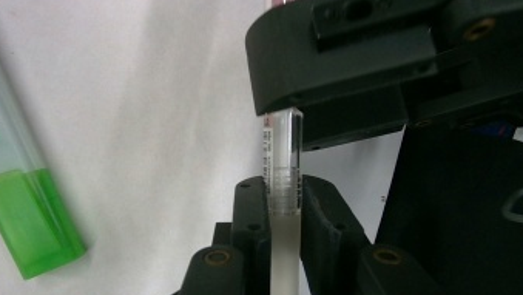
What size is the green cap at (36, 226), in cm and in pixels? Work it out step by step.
True span ≈ 4.1 cm
Opposite edges: (9, 172), (56, 266)
Span in the image = √((56 - 9)² + (266 - 172)²) = 105 px
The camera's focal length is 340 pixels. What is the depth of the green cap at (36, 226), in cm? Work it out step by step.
Depth = focal length · true span / span in the image = 340 · 4.1 / 105 = 13.3 cm
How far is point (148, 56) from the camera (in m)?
0.149
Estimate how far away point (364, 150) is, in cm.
17.2
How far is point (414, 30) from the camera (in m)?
0.060
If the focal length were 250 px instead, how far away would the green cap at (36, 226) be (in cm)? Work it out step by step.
Depth = focal length · true span / span in the image = 250 · 4.1 / 105 = 9.8 cm
